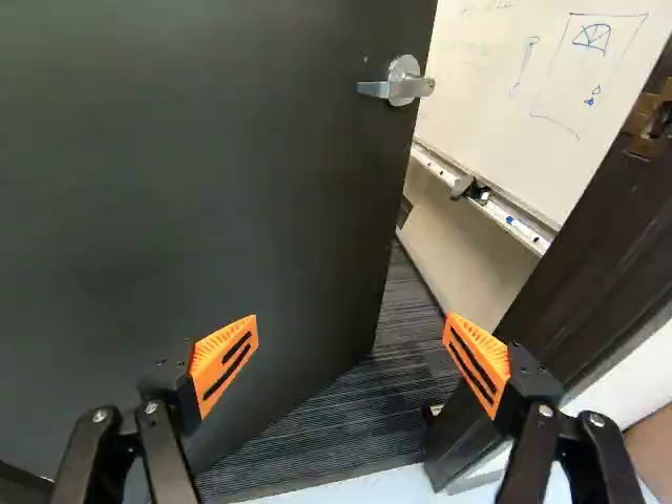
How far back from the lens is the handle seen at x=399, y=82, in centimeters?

40.2 centimeters.

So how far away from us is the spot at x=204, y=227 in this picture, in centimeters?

40.9 centimeters.

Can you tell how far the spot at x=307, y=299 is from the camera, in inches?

25.9 inches.

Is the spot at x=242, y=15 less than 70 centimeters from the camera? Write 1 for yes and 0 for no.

1

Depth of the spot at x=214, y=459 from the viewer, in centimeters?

79.4 centimeters.

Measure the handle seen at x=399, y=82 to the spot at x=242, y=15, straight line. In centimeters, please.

23.7 centimeters.

